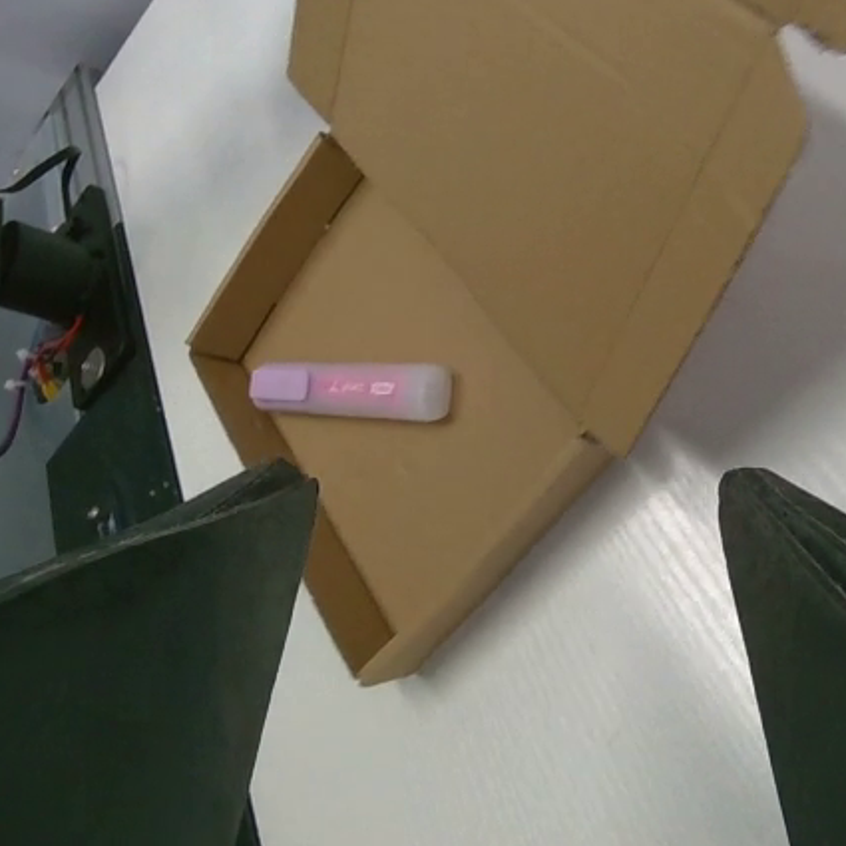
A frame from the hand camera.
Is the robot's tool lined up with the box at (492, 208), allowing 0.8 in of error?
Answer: nope
